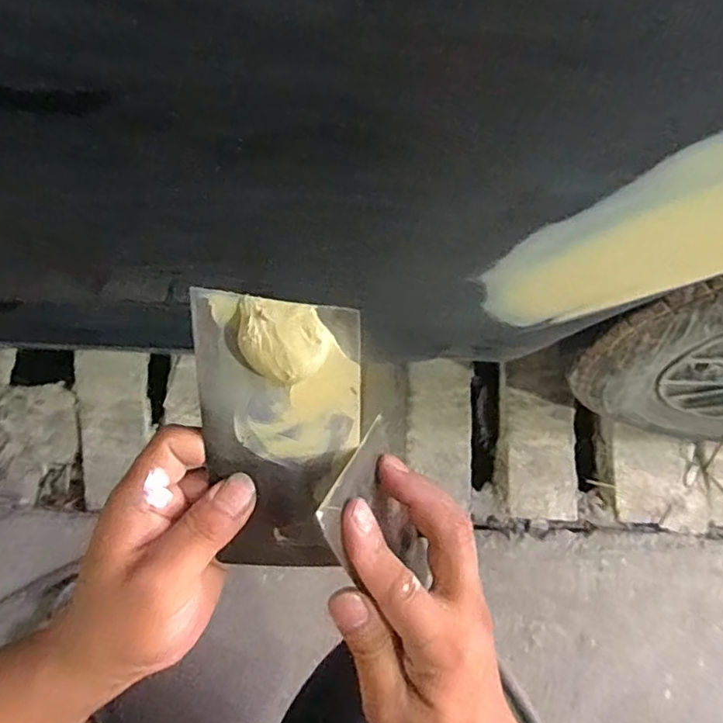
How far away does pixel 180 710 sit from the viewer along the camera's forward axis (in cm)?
73.9

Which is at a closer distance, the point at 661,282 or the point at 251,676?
the point at 661,282

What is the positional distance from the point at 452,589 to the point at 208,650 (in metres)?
0.608

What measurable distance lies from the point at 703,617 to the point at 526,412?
0.356 metres

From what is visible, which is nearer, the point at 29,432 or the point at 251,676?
the point at 251,676

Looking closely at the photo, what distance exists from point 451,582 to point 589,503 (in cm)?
69.2

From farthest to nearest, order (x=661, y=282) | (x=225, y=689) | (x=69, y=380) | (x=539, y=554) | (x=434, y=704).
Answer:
(x=69, y=380)
(x=539, y=554)
(x=225, y=689)
(x=661, y=282)
(x=434, y=704)

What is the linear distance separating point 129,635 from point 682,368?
62.2cm

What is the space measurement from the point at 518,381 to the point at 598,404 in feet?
0.692

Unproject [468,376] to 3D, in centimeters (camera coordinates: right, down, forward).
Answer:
(16.9, 2.6, 95.1)

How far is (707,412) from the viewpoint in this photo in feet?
2.578

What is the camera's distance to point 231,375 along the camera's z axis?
10.53 inches

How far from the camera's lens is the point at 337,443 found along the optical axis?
10.95 inches

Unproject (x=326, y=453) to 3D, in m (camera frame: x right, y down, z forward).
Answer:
(-0.017, 0.044, 0.279)

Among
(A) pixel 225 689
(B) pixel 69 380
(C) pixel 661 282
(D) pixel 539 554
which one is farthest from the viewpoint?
(B) pixel 69 380

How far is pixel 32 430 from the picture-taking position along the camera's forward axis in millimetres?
879

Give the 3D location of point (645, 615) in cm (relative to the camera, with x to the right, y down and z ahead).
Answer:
(37.8, 34.0, 80.4)

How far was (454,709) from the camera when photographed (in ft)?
0.870

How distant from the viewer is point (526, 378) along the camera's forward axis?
0.950 m

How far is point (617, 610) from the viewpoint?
0.802 meters

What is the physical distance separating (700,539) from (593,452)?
0.183 meters

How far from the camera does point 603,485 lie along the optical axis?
91.3cm
